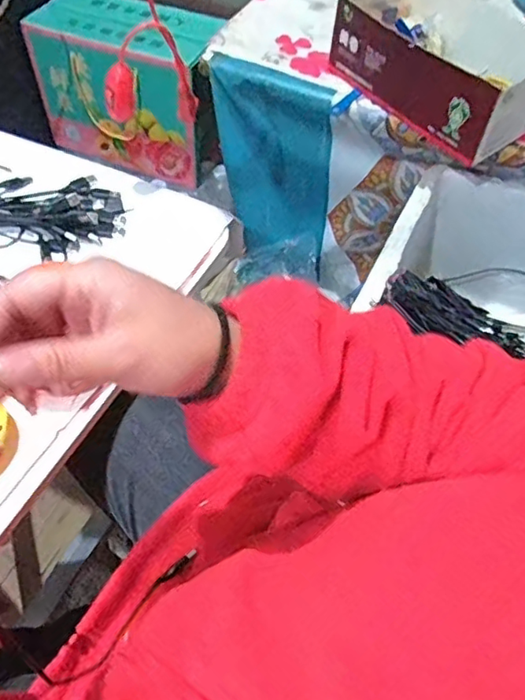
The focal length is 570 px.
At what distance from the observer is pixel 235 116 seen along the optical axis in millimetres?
832

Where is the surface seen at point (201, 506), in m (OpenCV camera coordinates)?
(-0.056, 0.144, 0.506)

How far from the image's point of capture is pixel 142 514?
532 millimetres

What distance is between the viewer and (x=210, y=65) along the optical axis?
79.6cm

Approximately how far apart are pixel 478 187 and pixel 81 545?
0.77m

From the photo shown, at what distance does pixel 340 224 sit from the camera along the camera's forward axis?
3.110 ft

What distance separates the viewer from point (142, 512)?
53.1 cm

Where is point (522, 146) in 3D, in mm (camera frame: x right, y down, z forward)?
(306, -239, 705)

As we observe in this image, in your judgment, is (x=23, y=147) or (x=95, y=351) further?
(x=23, y=147)

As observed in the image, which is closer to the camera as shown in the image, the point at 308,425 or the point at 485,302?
the point at 308,425

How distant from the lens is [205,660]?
314 millimetres

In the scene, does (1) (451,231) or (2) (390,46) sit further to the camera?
(1) (451,231)

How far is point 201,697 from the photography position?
289 mm

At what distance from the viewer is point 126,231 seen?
62.4cm

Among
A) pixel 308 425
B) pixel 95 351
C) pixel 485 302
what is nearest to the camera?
pixel 95 351

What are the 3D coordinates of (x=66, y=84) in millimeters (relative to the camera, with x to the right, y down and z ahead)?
(-349, -467, 1020)

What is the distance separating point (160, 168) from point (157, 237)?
515 mm

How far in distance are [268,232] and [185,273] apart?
390 mm

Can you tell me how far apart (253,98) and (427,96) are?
24.5 centimetres

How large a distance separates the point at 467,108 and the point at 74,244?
17.71 inches

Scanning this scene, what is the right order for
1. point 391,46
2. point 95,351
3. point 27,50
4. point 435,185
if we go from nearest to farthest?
point 95,351, point 391,46, point 435,185, point 27,50

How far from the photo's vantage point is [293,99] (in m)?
0.78

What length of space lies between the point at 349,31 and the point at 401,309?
1.140 ft
